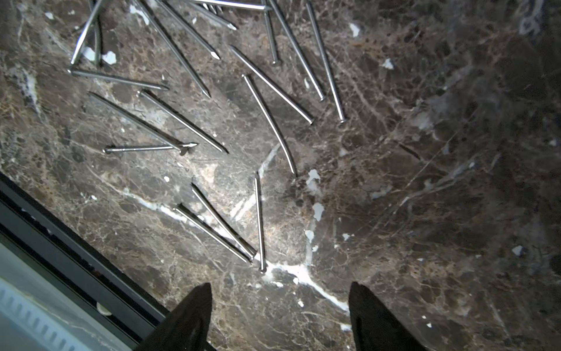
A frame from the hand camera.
> Is it more than 4.5 cm from the camera to the surface at <366, 290>? (yes/no)
yes
> Tell me the distance from the viewpoint to the surface at <498, 228>.
The surface at <498, 228> sits 13 cm from the camera.
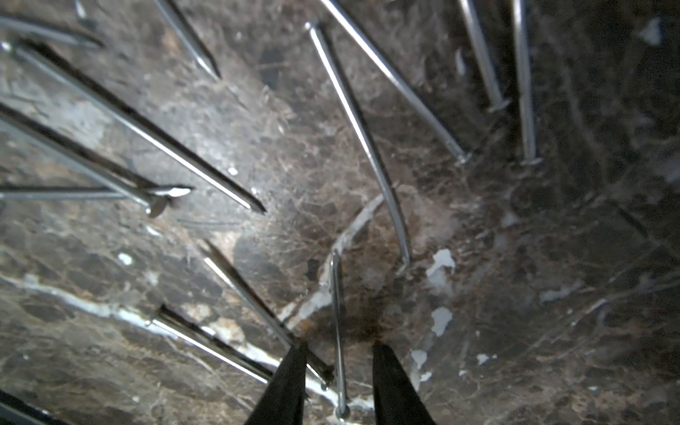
> Is it more than 3 cm from the camera to the surface at <435, 34>? (yes/no)
yes
> Tell me the distance from the viewpoint to the surface at <278, 316>.
The surface at <278, 316> sits 9 cm from the camera.
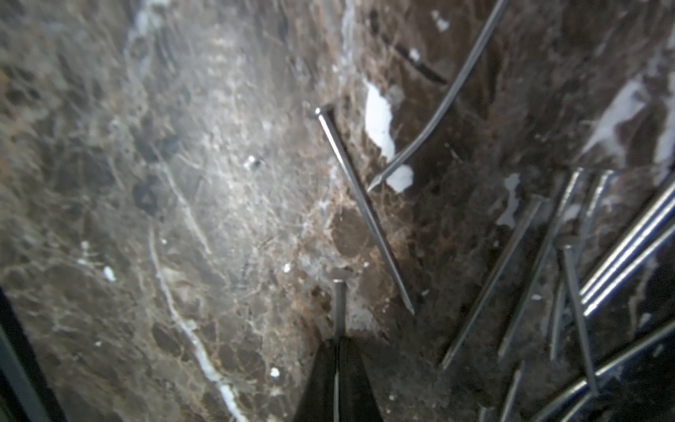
> Is it more than 3 cm from the camera to the surface at <187, 192>? (yes/no)
yes
> Tell me the distance from the viewpoint to the surface at <554, 271>.
The surface at <554, 271> sits 8 cm from the camera.
